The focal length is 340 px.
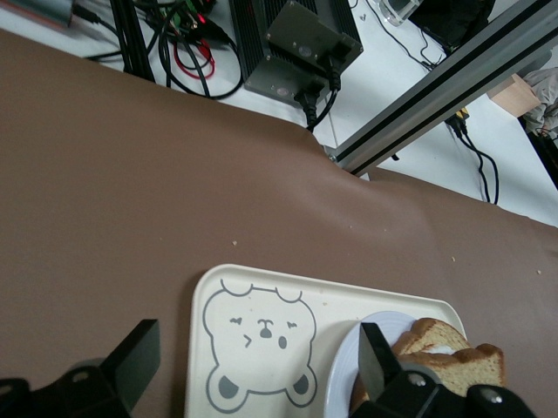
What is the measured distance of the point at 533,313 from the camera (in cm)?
63.7

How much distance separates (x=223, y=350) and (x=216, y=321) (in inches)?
0.90

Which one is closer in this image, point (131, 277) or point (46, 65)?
point (131, 277)

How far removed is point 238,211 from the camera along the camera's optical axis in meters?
0.34

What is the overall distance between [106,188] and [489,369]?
1.179 ft

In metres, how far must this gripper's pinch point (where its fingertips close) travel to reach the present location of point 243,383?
0.12

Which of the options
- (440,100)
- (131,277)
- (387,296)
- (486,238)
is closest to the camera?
(131,277)

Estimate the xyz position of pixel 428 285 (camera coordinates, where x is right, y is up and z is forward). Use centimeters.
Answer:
(20.8, -10.3, 47.6)

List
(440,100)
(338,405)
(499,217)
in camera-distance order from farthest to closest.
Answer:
(499,217), (440,100), (338,405)

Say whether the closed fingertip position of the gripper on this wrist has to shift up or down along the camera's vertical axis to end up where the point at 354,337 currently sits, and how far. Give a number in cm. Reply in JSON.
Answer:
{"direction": "down", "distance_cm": 5.1}

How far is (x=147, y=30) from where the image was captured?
0.38 metres

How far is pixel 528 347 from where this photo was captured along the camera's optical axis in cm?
56.8

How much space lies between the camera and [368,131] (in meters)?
0.43

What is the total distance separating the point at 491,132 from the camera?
106.7 centimetres

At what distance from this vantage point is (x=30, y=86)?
0.27 meters

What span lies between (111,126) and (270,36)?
21.1cm

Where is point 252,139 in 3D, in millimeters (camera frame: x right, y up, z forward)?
(-34, 84, 391)

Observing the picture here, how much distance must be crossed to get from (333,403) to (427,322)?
0.14 meters

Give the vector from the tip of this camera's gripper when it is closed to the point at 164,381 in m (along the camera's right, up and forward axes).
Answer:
(-0.072, -0.056, 0.070)

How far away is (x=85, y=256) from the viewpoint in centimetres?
24.0

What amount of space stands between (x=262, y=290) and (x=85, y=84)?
0.25 m

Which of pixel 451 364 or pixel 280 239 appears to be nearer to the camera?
pixel 451 364

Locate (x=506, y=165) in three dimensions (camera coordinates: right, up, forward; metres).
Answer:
(0.673, 0.140, 1.001)

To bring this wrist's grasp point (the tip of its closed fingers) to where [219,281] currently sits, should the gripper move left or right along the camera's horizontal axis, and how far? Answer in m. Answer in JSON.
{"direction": "left", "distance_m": 0.043}

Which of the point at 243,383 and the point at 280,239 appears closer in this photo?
the point at 243,383

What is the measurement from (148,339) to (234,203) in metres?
0.21

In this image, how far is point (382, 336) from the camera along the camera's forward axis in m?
0.14
